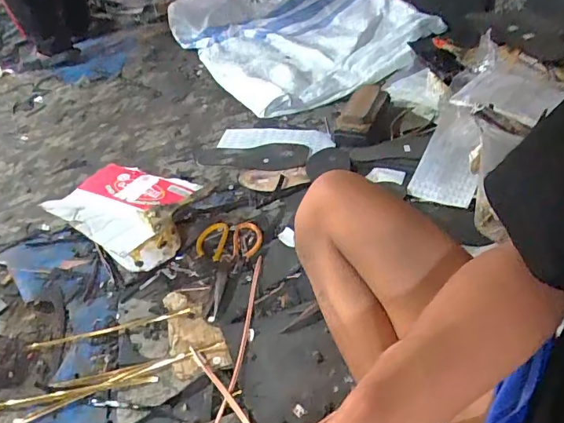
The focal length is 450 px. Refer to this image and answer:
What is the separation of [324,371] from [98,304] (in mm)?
399

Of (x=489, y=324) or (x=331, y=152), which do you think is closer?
(x=489, y=324)

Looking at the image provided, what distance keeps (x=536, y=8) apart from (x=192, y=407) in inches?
35.99

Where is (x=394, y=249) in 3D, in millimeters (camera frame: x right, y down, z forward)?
(116, 39, 458)

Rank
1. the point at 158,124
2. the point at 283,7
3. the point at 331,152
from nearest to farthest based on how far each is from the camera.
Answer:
the point at 331,152
the point at 158,124
the point at 283,7

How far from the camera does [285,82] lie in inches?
52.16

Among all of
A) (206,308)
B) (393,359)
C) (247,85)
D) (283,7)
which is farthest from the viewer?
(283,7)

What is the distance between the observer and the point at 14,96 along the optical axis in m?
1.345

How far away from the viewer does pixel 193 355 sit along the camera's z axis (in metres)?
0.675

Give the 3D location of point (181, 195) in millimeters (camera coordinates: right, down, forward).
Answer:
(-186, -30, 838)

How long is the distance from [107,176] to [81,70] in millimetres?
637

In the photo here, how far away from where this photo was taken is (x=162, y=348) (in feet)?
2.291

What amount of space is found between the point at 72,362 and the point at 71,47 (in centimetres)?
115.2

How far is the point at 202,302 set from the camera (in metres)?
0.754

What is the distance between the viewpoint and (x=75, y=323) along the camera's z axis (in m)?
0.745

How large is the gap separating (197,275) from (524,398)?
0.562 meters

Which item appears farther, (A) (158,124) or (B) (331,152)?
(A) (158,124)

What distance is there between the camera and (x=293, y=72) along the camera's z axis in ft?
4.375

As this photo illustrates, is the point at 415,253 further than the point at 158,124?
No

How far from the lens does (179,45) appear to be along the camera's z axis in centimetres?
152.0

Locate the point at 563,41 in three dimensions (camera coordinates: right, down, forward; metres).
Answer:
(0.519, -0.314, 0.800)

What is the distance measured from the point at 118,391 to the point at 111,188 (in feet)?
1.222

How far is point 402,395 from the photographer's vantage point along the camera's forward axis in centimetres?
29.5
